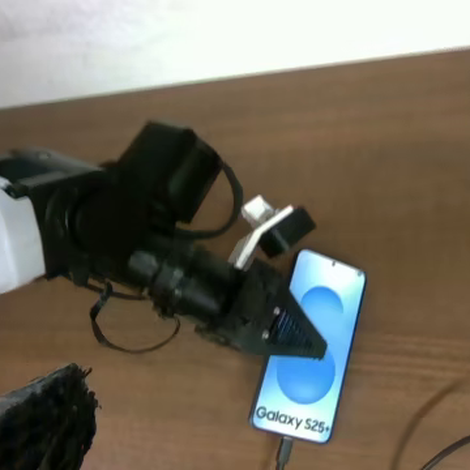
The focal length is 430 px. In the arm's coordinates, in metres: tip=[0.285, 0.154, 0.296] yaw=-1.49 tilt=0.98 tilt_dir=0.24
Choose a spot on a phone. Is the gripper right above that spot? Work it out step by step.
Phone: pixel (302, 383)
Where the gripper would land: (383, 458)
Gap right in the image ≈ -0.063 m
Gap up in the image ≈ 0.059 m
Image right, in the arm's axes = (cos(yaw), sin(yaw)) = (cos(-1.49), sin(-1.49)) = (0.081, -0.997)
Image up, in the arm's axes = (-sin(yaw), cos(yaw)) = (0.997, 0.081)
Move = gap right · image right + gap up · image up = -0.063 · (0.081, -0.997) + 0.059 · (0.997, 0.081) = (0.054, 0.068) m
New position = tip + move = (0.285, 0.154) + (0.054, 0.068) = (0.339, 0.222) m
Length of the move = √(0.054² + 0.068²) = 0.087 m
Lined up (within 0.02 m)? 0.087 ≥ 0.02, so no
